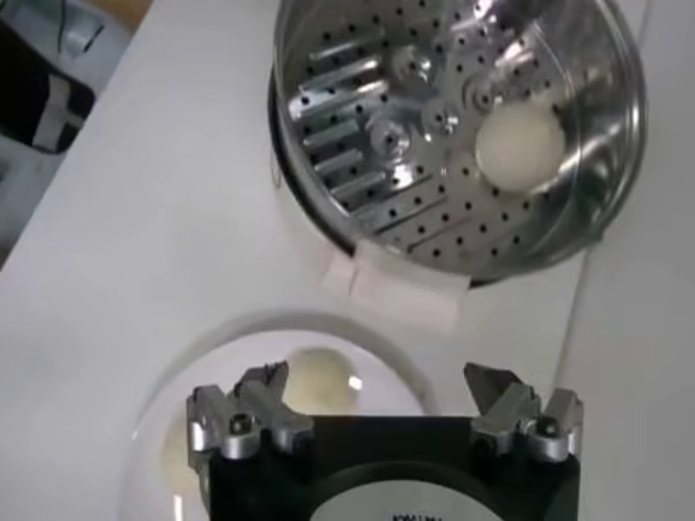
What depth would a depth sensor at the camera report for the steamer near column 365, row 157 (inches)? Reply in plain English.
It's roughly 15.3in from the lens.
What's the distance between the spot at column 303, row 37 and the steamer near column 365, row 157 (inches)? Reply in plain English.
About 4.4in.
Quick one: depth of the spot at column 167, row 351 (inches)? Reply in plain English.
Close to 18.5in.
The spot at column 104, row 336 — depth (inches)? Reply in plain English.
18.1in or so.
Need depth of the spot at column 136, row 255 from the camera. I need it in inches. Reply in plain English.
Its depth is about 19.0in.
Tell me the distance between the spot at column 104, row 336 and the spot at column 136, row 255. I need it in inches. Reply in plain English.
That's roughly 3.3in.
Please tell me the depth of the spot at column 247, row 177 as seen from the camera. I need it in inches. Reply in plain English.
Looks like 20.5in.
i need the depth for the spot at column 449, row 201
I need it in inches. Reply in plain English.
It's roughly 15.6in from the lens.
